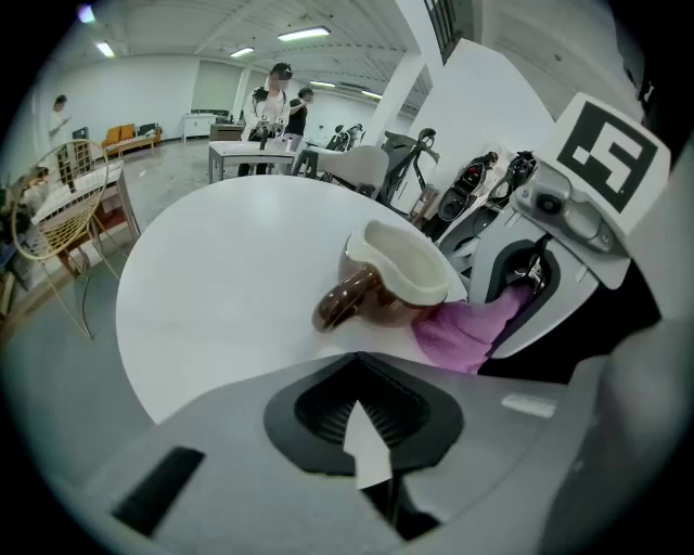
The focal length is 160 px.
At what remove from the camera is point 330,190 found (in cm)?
32.9

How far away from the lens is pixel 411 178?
1704 mm

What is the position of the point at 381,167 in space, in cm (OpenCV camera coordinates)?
(14.7, -55.9, 76.1)

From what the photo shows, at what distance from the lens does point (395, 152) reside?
1.518 metres

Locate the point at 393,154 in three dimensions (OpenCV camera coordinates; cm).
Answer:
(43.9, -131.3, 153.3)

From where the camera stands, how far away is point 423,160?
1.581 meters

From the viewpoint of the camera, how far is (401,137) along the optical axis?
1451 millimetres

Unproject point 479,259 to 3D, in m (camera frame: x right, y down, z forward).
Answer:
(0.105, -0.012, 0.116)

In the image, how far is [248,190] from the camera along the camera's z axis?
0.239 m

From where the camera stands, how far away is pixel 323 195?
0.304 meters

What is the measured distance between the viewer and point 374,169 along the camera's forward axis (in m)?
0.780

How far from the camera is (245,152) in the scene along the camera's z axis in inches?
35.90

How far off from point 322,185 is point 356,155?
69.2cm

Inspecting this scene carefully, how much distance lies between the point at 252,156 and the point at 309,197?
121.7 centimetres

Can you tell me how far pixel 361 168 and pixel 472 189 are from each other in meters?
1.708
